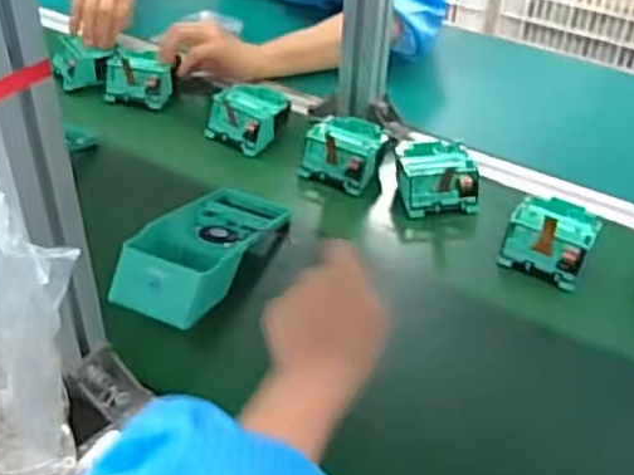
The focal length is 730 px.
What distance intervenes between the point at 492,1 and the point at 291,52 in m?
0.88

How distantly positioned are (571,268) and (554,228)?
39mm

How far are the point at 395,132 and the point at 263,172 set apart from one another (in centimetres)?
16.5

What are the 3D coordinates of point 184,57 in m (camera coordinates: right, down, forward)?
(-0.158, -0.215, 0.870)

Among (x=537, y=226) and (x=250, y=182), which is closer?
(x=537, y=226)

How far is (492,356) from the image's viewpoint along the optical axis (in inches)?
26.28

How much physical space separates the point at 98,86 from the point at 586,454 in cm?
66.6

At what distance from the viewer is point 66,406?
51.0cm

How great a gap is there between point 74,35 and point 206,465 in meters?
0.73

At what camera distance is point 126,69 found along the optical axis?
0.85 metres

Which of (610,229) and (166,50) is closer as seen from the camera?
(610,229)

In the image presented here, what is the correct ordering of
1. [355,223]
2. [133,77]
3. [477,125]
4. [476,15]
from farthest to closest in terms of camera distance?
[476,15] → [477,125] → [133,77] → [355,223]

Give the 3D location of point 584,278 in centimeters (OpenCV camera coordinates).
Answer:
(23.6, 3.6, 64.8)

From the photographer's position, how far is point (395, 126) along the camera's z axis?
836 mm

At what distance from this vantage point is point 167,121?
2.774 ft

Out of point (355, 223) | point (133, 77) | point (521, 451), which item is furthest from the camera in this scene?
point (133, 77)

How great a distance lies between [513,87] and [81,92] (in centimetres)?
57.8

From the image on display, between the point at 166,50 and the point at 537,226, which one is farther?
the point at 166,50

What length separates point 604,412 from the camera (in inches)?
23.71

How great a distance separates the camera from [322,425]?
1.302 feet

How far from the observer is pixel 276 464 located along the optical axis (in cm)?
31.7

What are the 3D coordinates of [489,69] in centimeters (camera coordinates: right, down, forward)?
(25.1, -24.3, 105.9)

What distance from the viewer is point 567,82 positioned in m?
1.02
